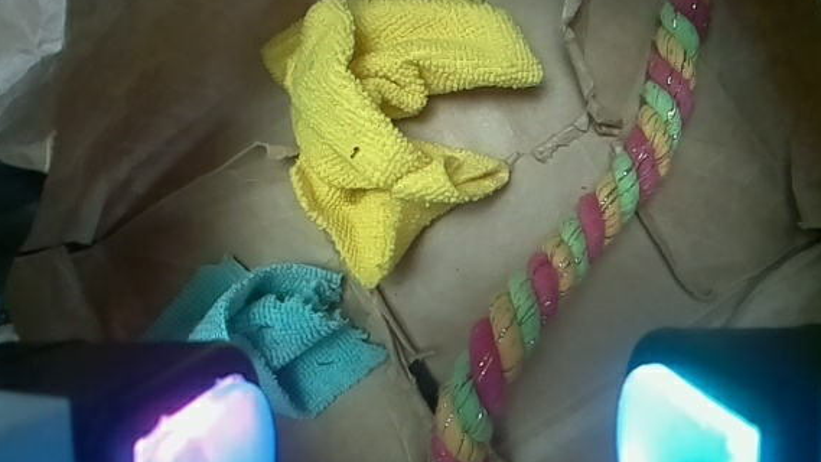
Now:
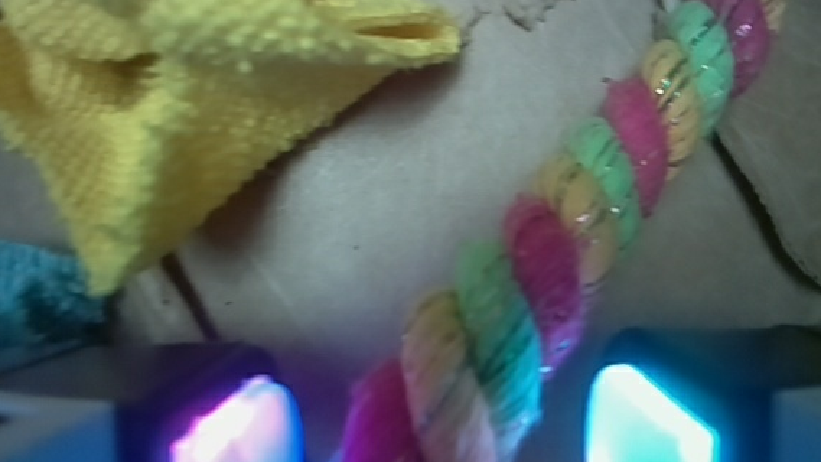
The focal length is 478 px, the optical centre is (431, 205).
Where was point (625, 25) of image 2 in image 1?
[594, 159]
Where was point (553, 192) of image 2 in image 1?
[549, 252]
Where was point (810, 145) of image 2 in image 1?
[698, 220]
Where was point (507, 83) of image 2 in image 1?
[532, 189]
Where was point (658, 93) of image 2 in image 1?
[601, 204]
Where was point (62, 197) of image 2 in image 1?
[342, 248]
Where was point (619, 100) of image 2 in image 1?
[583, 207]
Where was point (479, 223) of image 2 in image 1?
[517, 258]
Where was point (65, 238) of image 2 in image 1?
[317, 262]
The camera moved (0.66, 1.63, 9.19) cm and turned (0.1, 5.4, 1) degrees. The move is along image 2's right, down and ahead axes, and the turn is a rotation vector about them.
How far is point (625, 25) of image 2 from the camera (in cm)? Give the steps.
Same point in image 1: (594, 159)
Lens distortion: small
Corrected for the turn = (594, 159) rotated by (-0.1, -5.4, -1) degrees = (544, 159)
Parallax in y = 159 - 25 = 134 px
Pixels from centre = 159 - 205 = -46 px
Depth = (focal length × move down - pixels from centre × move ahead) / parallax = (478 × 1.63 - (-46) × 9.19) / 134 = (779.14 - (-422.74)) / 134 = 1201.88 / 134 = 9.0 cm
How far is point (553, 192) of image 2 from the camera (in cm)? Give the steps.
Same point in image 1: (549, 252)
Lens distortion: small
Corrected for the turn = (549, 252) rotated by (-0.1, -5.4, -1) degrees = (503, 250)
Parallax in y = 250 - 192 = 58 px
Pixels from centre = 250 - 205 = 45 px
Depth = (focal length × move down - pixels from centre × move ahead) / parallax = (478 × 1.63 - 45 × 9.19) / 58 = (779.14 - 413.55) / 58 = 365.59 / 58 = 6.3 cm
